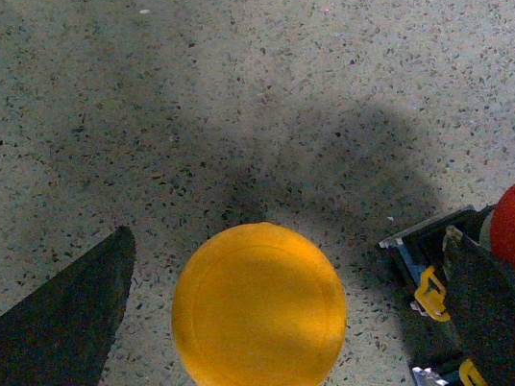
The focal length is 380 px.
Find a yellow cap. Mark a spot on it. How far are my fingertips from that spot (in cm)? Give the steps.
Where the fingertips would meet: pixel (286, 242), depth ≈ 10.2 cm
Yellow cap: pixel (259, 306), depth ≈ 7.7 cm
Ahead = object depth - fingertip depth = 7.7 - 10.2 = -2.5 cm
Right of the fingertips ≈ -0.7 cm
Down from the fingertips ≈ 0.8 cm
Total distance = sqrt(ahead^2 + right^2 + down^2) = sqrt((-2.5)^2 + (-0.7)^2 + 0.8^2) = 2.7 cm
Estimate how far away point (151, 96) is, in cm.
18.0
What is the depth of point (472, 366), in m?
0.119
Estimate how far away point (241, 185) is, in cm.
16.6
